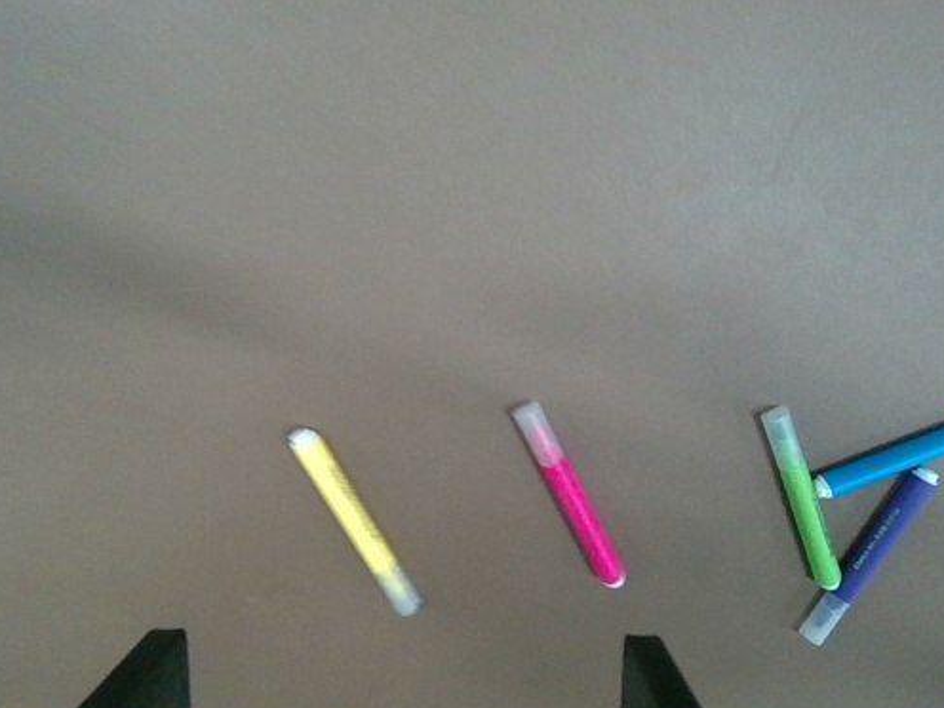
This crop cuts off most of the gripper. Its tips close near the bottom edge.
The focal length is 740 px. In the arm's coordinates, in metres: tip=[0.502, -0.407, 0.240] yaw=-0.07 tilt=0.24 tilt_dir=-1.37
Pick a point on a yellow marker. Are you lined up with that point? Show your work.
Yellow marker: at (309, 448)
Spot straight below the gripper: (403, 372)
Gap right in the picture ≈ -0.052 m
Gap up in the picture ≈ -0.038 m
Picture right, in the arm's axes = (cos(yaw), sin(yaw)) = (cos(-0.07), sin(-0.07)) = (0.998, -0.070)
Picture up, in the arm's axes = (-sin(yaw), cos(yaw)) = (0.070, 0.998)
Move = gap right · picture right + gap up · picture up = -0.052 · (0.998, -0.070) + (-0.038) · (0.070, 0.998) = (-0.055, -0.034) m
Goal = tip + move = (0.502, -0.407) + (-0.055, -0.034) = (0.447, -0.441) m
Distance to move = √((-0.055)² + (-0.034)²) = 0.065 m
Lined up (within 0.02 m)? 0.065 ≥ 0.02, so no
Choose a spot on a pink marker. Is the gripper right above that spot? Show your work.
Pink marker: at (564, 482)
Spot straight below the gripper: (403, 372)
Gap right in the picture ≈ 0.089 m
Gap up in the picture ≈ -0.067 m
Picture right, in the arm's axes = (cos(yaw), sin(yaw)) = (cos(-0.07), sin(-0.07)) = (0.998, -0.070)
Picture up, in the arm's axes = (-sin(yaw), cos(yaw)) = (0.070, 0.998)
Move = gap right · picture right + gap up · picture up = 0.089 · (0.998, -0.070) + (-0.067) · (0.070, 0.998) = (0.084, -0.073) m
Goal = tip + move = (0.502, -0.407) + (0.084, -0.073) = (0.586, -0.480) m
Distance to move = √(0.084² + (-0.073)²) = 0.111 m
Lined up (within 0.02 m)? 0.111 ≥ 0.02, so no
